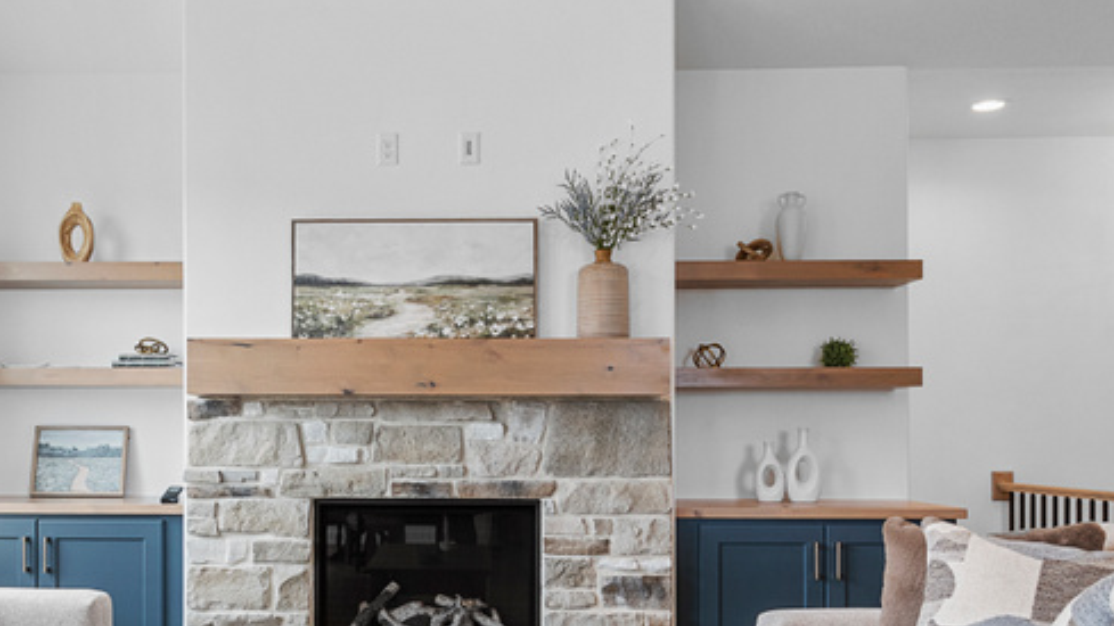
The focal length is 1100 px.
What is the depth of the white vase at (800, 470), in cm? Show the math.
Opposite edges: (803, 428), (803, 502)
Real span ≈ 30.0 cm
Apparent span = 502 - 428 = 74 px
Depth = focal length × real span / apparent span = 1100 × 30.0 / 74 = 445.9 cm
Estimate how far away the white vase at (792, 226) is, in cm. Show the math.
Opposite edges: (792, 190), (792, 260)
Real span ≈ 28.4 cm
Apparent span = 260 - 190 = 70 px
Depth = focal length × real span / apparent span = 1100 × 28.4 / 70 = 446.3 cm
